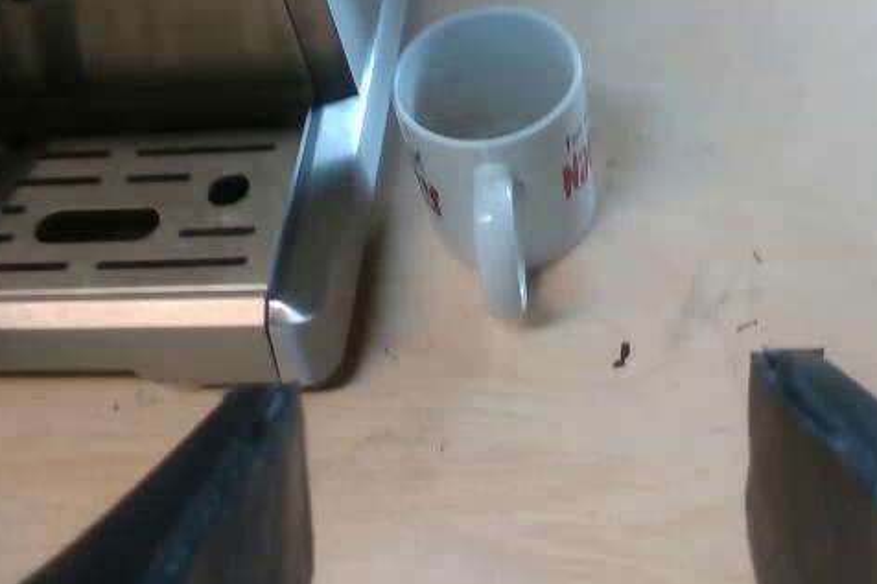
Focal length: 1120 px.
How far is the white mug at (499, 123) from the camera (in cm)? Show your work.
Physical span ≈ 11.8 cm
Edges: (466, 11), (541, 262)
Apparent span = sqrt((541 - 466)^2 + (262 - 11)^2) = 262 px
Depth = focal length * physical span / apparent span = 1120 * 11.8 / 262 = 50.4 cm
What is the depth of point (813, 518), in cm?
10.6
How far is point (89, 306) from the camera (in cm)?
47.3
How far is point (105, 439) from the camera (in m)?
0.496
